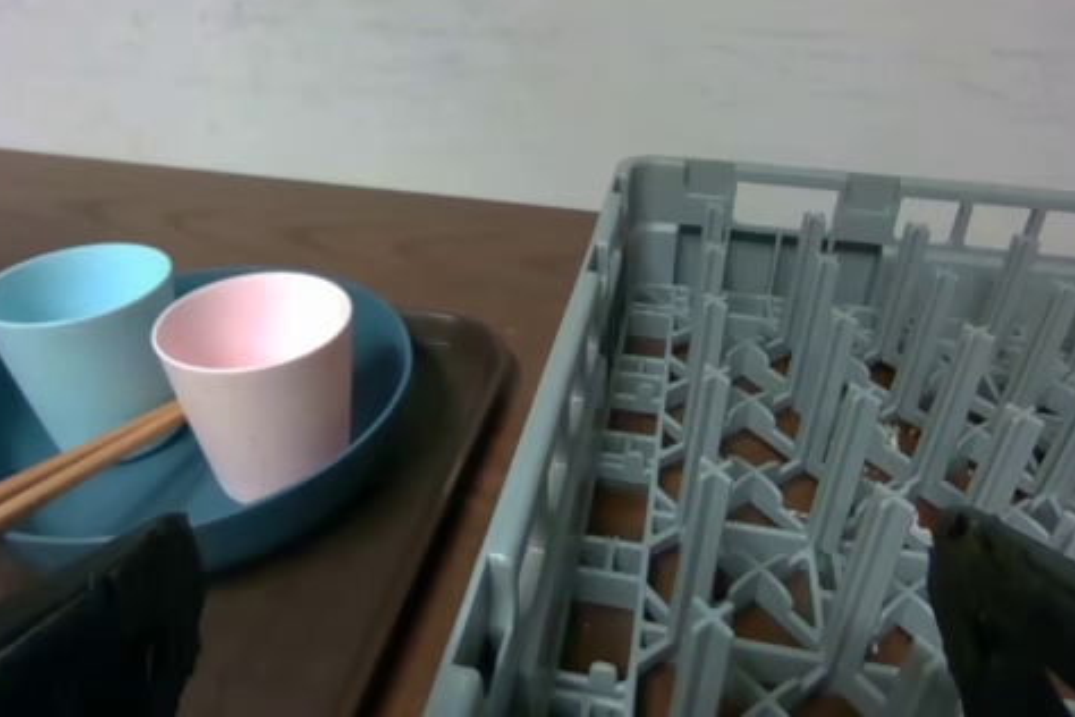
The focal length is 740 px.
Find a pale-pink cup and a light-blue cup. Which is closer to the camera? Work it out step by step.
Pale-pink cup: pixel (255, 334), depth ≈ 32.4 cm
Light-blue cup: pixel (64, 334), depth ≈ 28.7 cm
Comparison: 28.7 < 32.4
Closer to the camera: light-blue cup
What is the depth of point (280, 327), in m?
0.33
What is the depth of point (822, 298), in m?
0.37
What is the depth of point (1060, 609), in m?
0.07
